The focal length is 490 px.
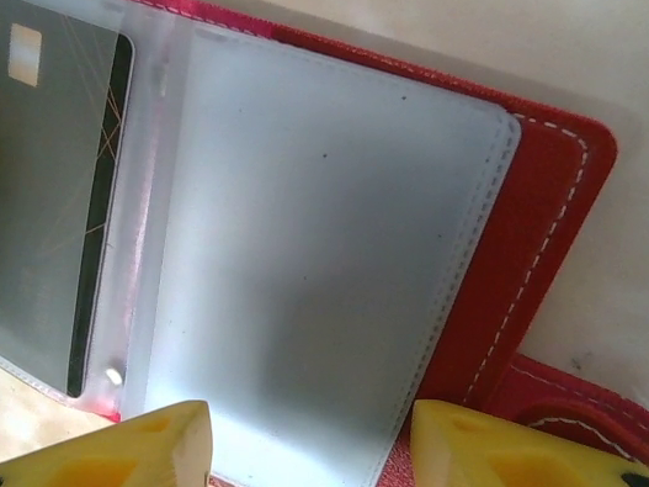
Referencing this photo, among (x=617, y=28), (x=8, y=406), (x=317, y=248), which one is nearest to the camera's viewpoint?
(x=617, y=28)

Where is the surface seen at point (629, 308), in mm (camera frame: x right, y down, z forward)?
(50, 11, 81)

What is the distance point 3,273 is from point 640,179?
13.4 cm

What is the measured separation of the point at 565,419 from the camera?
0.284ft

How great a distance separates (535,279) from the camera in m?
0.083

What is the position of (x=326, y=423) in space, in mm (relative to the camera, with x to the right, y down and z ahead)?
(0, 38, 102)

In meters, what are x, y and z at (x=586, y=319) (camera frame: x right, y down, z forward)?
(0.045, 0.013, 0.084)

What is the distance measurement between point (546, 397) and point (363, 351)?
0.033 metres

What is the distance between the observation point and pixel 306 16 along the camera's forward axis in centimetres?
8.6

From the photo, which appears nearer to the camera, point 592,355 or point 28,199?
point 592,355

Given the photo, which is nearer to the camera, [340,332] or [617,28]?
[617,28]

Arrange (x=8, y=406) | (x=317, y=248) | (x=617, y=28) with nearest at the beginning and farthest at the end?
(x=617, y=28), (x=317, y=248), (x=8, y=406)

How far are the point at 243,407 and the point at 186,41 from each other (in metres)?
0.078

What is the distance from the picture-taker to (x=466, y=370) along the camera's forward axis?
90 millimetres

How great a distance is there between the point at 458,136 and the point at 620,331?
1.67 inches

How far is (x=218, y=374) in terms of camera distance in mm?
107

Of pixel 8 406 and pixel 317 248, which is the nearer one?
pixel 317 248

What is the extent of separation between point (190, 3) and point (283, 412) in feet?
0.279

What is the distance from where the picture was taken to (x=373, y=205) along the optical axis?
88 millimetres

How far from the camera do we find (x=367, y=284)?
0.091 meters

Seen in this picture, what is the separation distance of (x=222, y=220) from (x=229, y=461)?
5.6cm

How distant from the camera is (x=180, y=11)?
0.092 meters

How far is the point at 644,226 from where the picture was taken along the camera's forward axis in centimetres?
7.7
